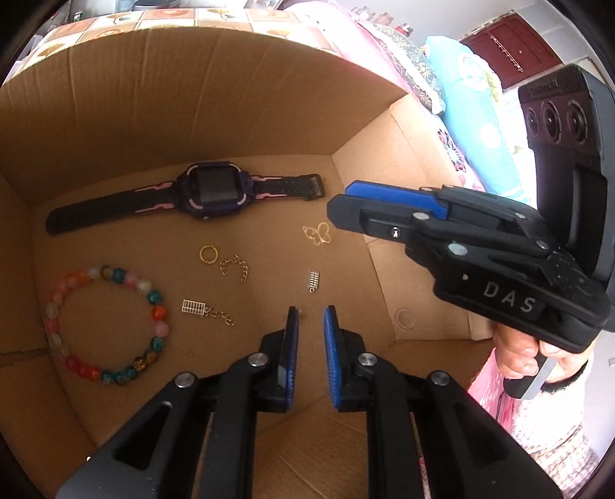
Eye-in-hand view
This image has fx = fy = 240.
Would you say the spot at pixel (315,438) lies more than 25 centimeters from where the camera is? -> no
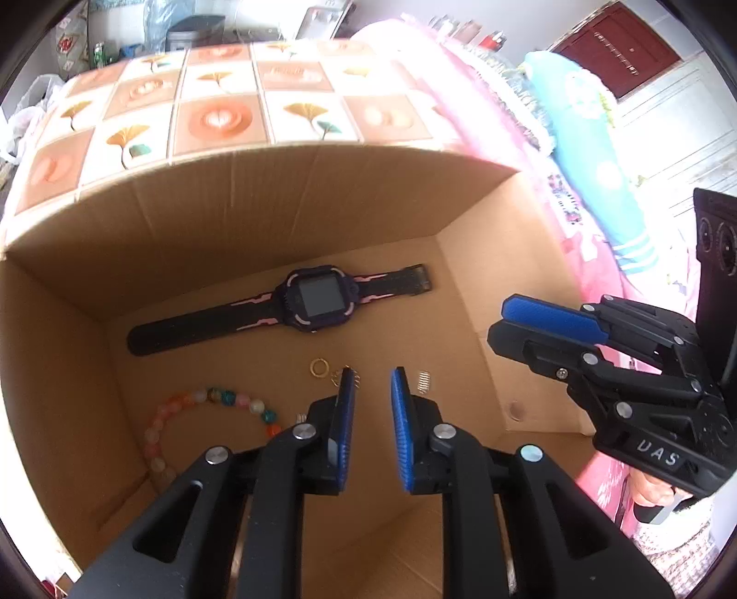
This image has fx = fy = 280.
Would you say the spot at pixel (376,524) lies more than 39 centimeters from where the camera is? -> no
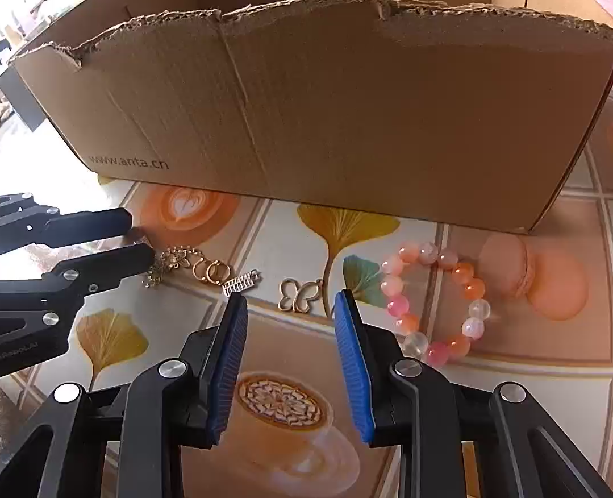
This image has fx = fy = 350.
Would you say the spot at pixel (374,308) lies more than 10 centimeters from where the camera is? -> yes
